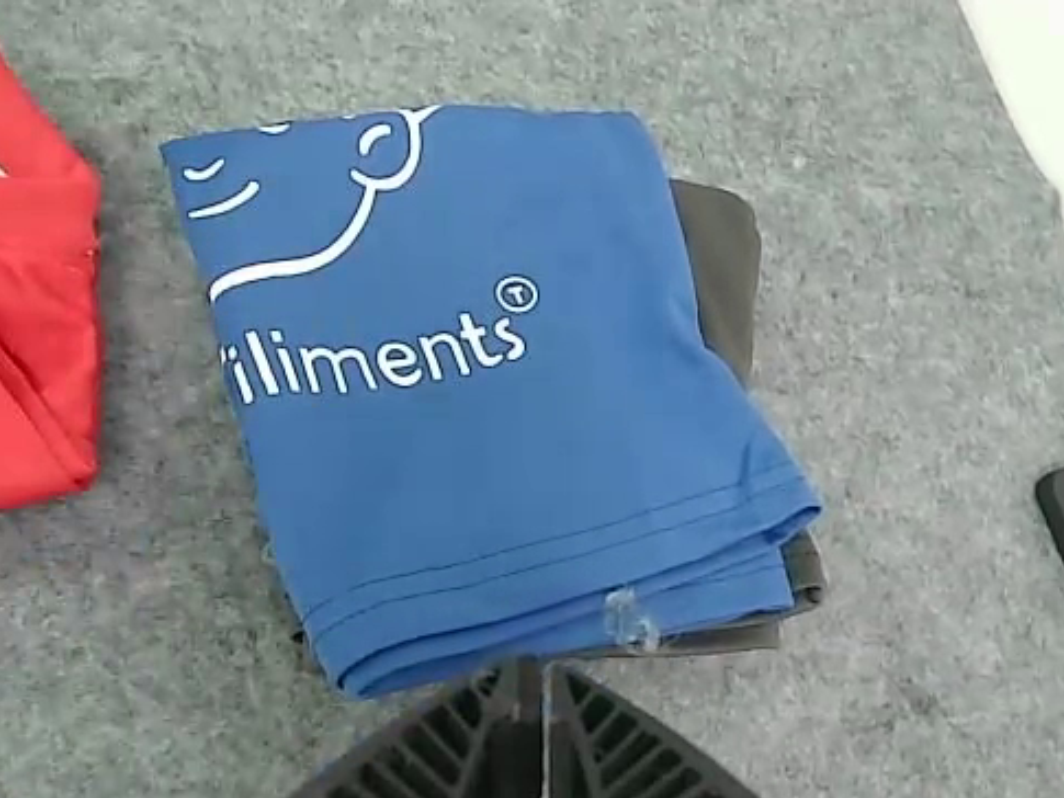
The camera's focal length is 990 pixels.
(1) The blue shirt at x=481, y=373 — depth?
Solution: About 0.282 meters
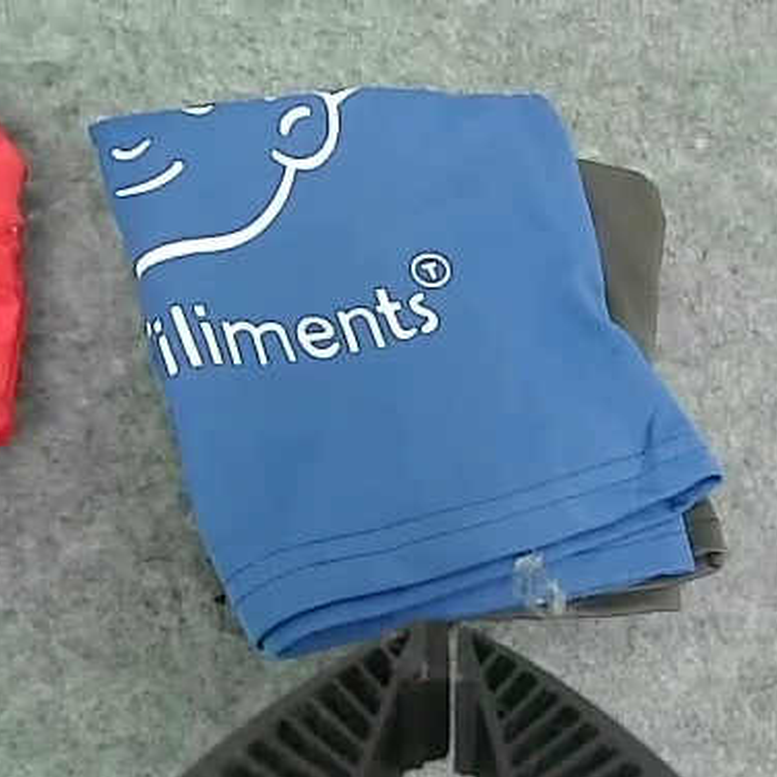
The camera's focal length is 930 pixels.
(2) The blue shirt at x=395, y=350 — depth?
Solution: About 0.276 meters
